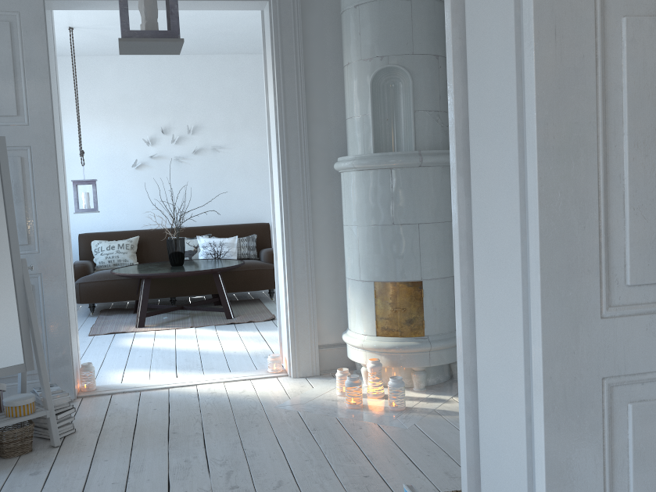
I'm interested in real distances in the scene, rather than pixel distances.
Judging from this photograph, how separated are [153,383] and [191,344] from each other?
118 centimetres

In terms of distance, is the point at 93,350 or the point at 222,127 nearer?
the point at 93,350

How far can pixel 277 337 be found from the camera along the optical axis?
5600mm

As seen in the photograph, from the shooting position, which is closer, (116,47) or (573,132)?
(573,132)

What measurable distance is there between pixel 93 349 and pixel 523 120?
4.82 m

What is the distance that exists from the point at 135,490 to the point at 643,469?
204cm

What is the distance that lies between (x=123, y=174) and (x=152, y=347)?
309 cm

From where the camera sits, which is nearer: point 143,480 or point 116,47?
point 143,480

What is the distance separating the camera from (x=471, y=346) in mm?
1635

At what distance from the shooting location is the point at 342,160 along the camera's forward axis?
399 cm

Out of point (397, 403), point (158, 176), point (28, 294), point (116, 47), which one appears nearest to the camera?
point (28, 294)

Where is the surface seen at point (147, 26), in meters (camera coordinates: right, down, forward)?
(-0.64, -0.78, 2.46)

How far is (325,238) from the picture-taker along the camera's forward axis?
4371mm

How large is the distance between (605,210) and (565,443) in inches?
17.2

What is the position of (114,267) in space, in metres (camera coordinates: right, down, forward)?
(-2.31, 0.24, 7.44)

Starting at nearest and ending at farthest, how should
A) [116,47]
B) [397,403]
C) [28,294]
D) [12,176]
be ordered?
[28,294]
[397,403]
[12,176]
[116,47]

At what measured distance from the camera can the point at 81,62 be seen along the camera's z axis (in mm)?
7707

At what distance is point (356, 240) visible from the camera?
398cm

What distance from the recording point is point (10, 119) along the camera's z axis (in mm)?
3812

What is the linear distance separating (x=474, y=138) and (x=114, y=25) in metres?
5.78

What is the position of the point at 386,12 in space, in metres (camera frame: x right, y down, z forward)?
(0.32, -1.28, 3.81)

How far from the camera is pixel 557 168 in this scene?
1258 mm

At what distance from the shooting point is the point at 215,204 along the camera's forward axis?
26.7ft
